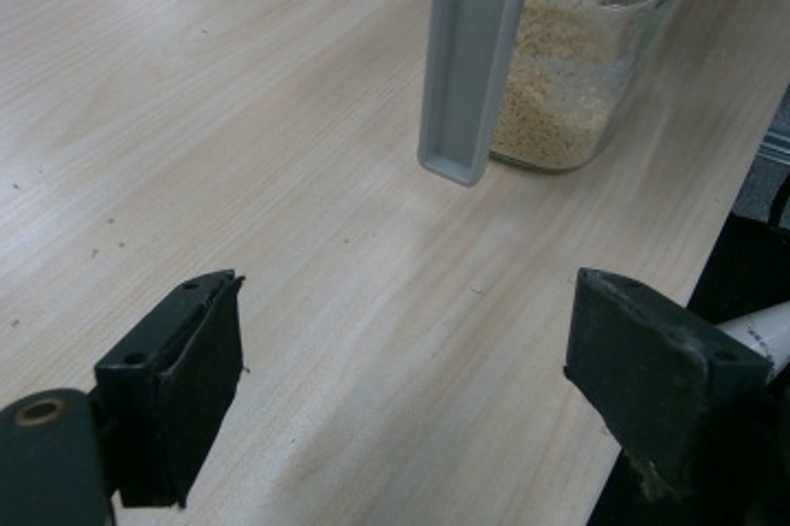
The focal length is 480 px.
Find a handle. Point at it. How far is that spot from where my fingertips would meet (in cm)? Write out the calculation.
Where the fingertips would meet: at (409, 294), depth ≈ 11.4 cm
Handle: at (472, 25), depth ≈ 12.1 cm
Forward = object depth − fingertip depth = 12.1 − 11.4 = 0.7 cm
Right of the fingertips ≈ 1.7 cm
Down from the fingertips ≈ -6.8 cm
Total distance = √(forward² + right² + down²) = √(0.7² + 1.7² + (-6.8)²) = 7.0 cm
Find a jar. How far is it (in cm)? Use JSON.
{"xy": [582, 38], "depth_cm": 14.1}
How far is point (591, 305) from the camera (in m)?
0.092
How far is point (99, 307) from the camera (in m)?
0.163
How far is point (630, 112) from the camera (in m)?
0.205
